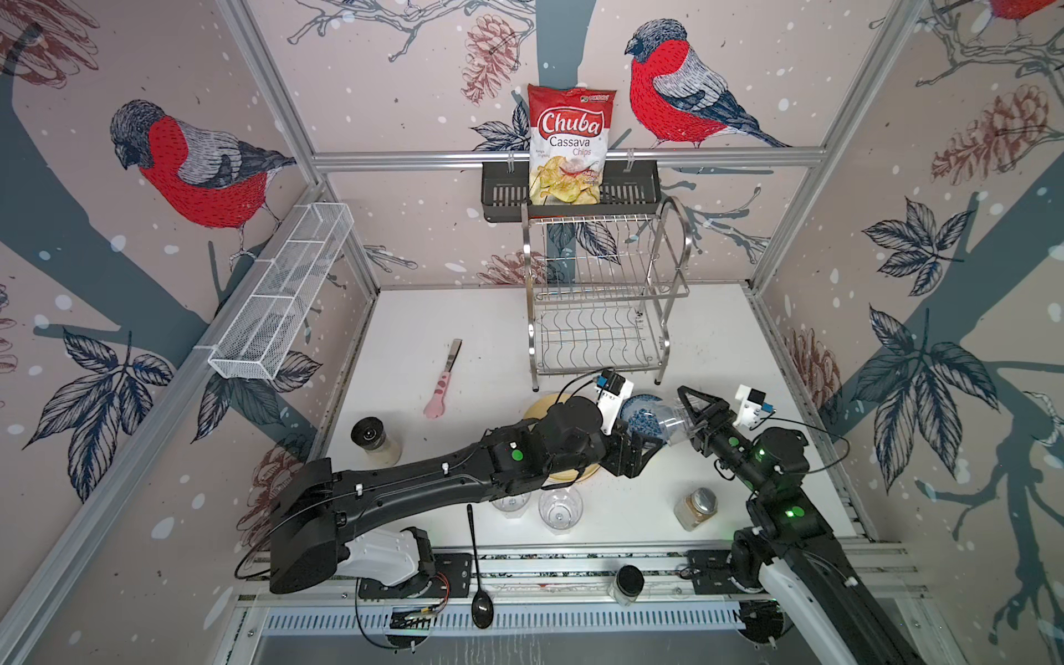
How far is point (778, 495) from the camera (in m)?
0.611
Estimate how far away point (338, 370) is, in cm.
110.1
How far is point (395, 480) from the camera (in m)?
0.456
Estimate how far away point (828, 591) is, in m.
0.515
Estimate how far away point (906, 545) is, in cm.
77.5
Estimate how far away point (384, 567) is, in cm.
57.3
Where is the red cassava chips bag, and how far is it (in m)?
(569, 126), 0.842 m
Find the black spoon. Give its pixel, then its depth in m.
(483, 613), 0.707 m
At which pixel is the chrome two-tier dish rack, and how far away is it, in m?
(603, 304), 1.119 m
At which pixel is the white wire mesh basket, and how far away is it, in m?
(280, 288), 0.803 m
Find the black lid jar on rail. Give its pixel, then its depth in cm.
(629, 582), 65.2 cm
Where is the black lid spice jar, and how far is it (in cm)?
(368, 433), 81.2 cm
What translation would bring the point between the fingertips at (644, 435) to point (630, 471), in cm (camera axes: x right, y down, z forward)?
-4.1, 3.0, -8.3
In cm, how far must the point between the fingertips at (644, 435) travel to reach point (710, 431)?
10.8
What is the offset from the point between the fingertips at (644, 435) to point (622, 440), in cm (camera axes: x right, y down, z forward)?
-5.5, -2.1, -9.5
